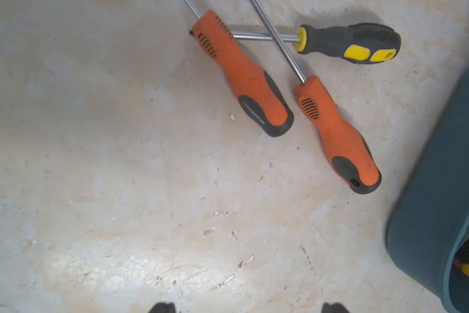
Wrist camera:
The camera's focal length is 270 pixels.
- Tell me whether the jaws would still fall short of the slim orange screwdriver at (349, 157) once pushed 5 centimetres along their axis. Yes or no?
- yes
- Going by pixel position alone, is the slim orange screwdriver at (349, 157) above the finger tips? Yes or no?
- Yes.
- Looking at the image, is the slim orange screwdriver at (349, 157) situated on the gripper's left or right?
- Right, I think.
